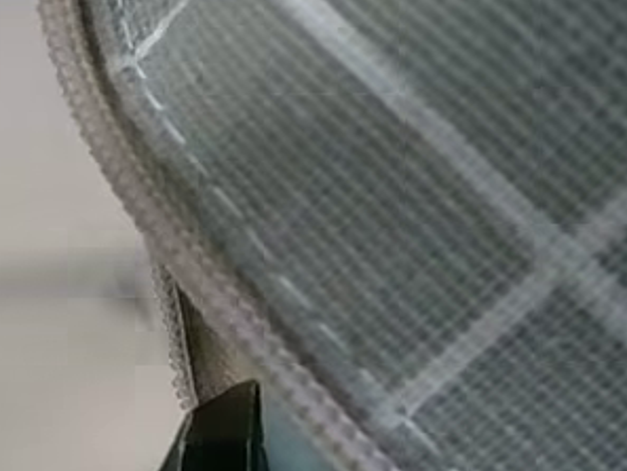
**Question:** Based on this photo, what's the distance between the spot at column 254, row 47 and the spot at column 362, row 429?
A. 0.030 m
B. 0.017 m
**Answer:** A. 0.030 m

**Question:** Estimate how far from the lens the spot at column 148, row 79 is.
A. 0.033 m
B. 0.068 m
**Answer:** B. 0.068 m

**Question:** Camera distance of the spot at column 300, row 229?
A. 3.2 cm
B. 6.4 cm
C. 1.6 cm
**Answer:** B. 6.4 cm

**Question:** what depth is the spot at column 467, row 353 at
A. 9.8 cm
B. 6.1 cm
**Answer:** B. 6.1 cm

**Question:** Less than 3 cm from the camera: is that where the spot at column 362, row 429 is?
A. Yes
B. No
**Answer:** B. No

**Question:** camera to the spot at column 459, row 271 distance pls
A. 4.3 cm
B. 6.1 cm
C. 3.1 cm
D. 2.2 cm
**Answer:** B. 6.1 cm

